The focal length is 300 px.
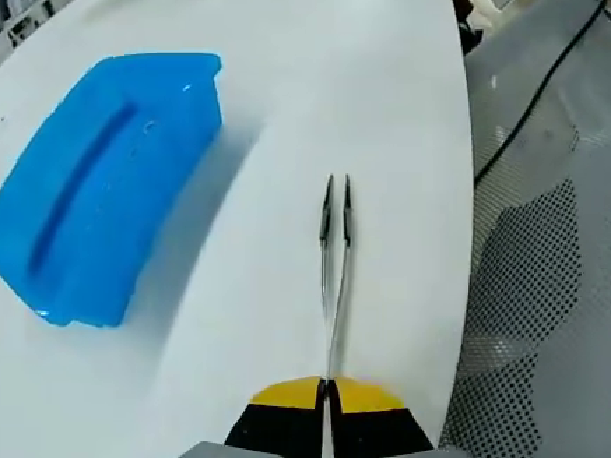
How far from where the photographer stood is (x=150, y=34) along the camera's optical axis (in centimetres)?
27.6

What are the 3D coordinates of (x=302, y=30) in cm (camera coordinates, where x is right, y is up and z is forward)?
(-0.8, 21.2, 26.3)

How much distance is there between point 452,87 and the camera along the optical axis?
226mm

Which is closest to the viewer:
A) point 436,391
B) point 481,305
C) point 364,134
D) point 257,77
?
point 436,391

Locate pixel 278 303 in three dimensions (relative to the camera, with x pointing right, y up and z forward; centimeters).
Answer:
(-1.3, -3.7, 14.2)

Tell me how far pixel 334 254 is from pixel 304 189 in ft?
0.144

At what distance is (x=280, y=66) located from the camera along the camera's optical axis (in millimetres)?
228

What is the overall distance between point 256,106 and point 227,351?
0.165 m

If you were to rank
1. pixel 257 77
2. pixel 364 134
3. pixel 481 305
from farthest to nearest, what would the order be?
pixel 257 77 → pixel 364 134 → pixel 481 305

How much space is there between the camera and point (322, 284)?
5.76 inches

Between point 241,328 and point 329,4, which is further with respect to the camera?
point 329,4

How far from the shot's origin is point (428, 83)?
0.739 feet

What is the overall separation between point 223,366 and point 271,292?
0.147ft

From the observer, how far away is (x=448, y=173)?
0.179m

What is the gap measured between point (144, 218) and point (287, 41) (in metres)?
0.222

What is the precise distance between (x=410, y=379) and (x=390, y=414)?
0.062 meters

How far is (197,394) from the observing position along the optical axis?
4.77 inches

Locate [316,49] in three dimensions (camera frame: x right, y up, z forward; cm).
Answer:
(0.7, 17.0, 24.3)

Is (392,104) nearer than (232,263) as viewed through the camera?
No

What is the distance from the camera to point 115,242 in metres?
0.117

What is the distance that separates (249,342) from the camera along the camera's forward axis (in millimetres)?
133

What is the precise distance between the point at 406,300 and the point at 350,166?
87mm

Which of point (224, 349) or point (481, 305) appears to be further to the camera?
point (481, 305)
